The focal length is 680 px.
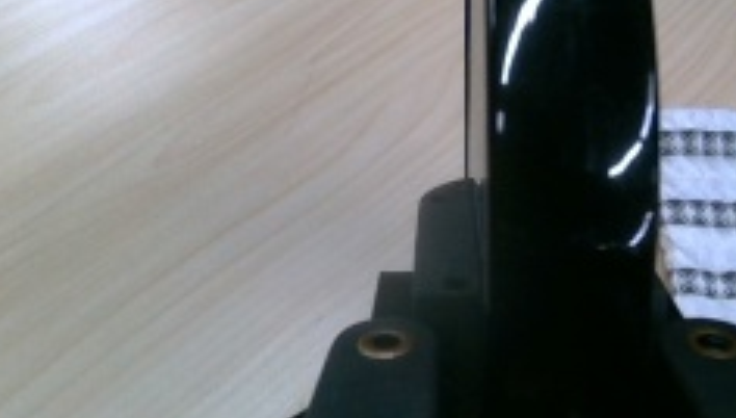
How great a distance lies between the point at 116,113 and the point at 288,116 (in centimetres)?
8.1

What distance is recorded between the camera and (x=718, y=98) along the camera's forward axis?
1.261 ft

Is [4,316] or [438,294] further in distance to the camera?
[4,316]

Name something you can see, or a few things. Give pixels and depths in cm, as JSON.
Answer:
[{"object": "glossy black tray", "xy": [559, 132], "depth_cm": 6.1}]

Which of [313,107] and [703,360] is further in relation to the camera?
[313,107]

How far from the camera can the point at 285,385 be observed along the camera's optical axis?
0.912 feet

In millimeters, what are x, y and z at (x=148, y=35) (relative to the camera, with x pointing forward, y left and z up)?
(368, 115, 92)

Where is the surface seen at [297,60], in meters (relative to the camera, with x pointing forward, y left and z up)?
(0.368, 0.037, 0.080)

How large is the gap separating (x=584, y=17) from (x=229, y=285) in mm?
256

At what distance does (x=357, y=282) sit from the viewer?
0.304 metres

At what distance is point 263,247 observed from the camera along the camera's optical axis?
309 millimetres

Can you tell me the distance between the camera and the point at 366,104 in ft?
1.169

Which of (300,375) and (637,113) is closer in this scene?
(637,113)

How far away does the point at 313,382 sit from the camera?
0.917ft

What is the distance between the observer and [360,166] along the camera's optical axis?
0.336 metres

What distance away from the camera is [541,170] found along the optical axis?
0.203 feet

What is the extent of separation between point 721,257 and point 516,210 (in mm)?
284

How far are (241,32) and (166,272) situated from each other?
5.70 inches
